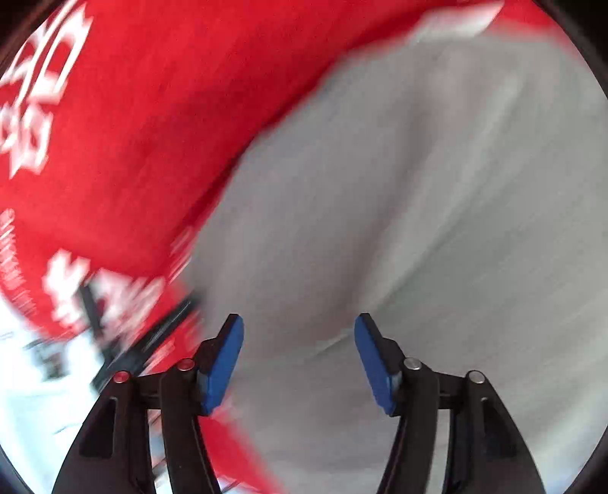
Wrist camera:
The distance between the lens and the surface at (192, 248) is 31 cm.
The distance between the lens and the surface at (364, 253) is 15 cm.
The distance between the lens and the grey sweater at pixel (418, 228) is 13 cm.
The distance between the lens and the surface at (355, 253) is 16 cm.
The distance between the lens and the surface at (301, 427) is 17 cm.
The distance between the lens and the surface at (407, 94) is 14 cm.
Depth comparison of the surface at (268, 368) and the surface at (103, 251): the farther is the surface at (103, 251).
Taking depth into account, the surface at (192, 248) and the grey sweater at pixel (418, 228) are 28 cm apart.
